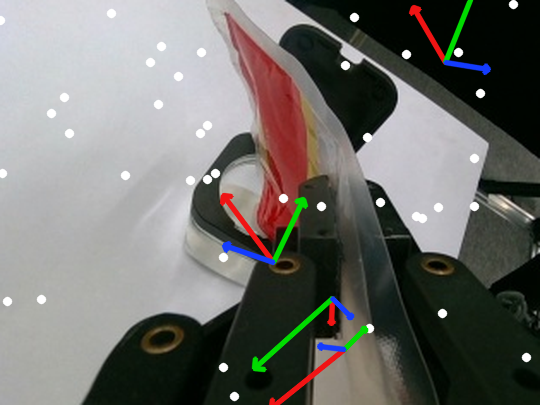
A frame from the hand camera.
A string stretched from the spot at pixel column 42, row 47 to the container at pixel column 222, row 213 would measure 9.4 inches.
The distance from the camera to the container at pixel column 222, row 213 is 8.6 inches.
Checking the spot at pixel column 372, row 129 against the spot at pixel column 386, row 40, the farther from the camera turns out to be the spot at pixel column 386, row 40.
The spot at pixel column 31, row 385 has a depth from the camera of 9.1 inches.
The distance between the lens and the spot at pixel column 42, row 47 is 12.8 inches.
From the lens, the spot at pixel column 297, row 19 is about 16.9 inches away.
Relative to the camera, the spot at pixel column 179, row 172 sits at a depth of 12.3 inches.
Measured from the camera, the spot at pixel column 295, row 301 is 2.6 inches away.
